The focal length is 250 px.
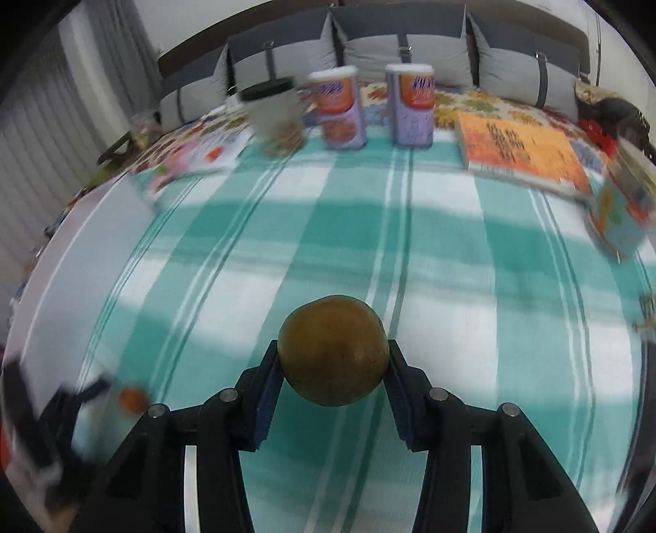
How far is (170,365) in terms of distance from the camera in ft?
0.611

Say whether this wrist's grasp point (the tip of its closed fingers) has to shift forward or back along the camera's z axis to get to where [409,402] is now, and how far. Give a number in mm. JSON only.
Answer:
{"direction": "back", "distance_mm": 59}

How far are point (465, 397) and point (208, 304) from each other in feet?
0.734

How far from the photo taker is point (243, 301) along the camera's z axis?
0.210 metres

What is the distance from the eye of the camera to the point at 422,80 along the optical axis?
22.0 cm

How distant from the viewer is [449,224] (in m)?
0.217

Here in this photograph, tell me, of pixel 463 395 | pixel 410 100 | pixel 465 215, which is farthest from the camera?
pixel 410 100

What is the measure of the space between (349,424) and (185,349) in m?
0.154

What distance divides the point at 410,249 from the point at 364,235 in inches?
1.74

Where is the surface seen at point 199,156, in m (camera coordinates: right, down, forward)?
(-0.238, -0.225, 0.366)

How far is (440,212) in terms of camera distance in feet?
0.745

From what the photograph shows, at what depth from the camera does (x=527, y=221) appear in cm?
20.2

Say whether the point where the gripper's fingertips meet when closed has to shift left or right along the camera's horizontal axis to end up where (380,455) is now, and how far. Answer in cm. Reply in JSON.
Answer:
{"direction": "right", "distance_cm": 2.9}

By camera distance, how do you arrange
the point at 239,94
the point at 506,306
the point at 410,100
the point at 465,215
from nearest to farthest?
the point at 506,306 < the point at 465,215 < the point at 410,100 < the point at 239,94

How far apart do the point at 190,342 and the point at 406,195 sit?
0.849 ft

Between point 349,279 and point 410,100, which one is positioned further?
point 410,100

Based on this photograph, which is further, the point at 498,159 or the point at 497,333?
the point at 498,159

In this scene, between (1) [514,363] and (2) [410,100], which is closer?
(1) [514,363]

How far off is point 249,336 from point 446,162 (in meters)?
0.302

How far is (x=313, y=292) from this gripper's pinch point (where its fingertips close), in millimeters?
80

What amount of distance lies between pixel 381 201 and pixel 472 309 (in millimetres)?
143

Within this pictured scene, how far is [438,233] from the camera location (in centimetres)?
21.3

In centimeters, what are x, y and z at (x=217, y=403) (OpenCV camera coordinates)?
(-3.6, 3.9, 6.8)

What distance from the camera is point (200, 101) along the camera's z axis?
96.6cm

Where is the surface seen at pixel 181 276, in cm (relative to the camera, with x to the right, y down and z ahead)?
(-16.7, -0.6, 24.5)

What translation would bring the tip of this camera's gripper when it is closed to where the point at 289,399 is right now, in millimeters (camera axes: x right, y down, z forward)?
(-30, 44, 29)

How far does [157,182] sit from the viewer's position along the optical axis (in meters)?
0.391
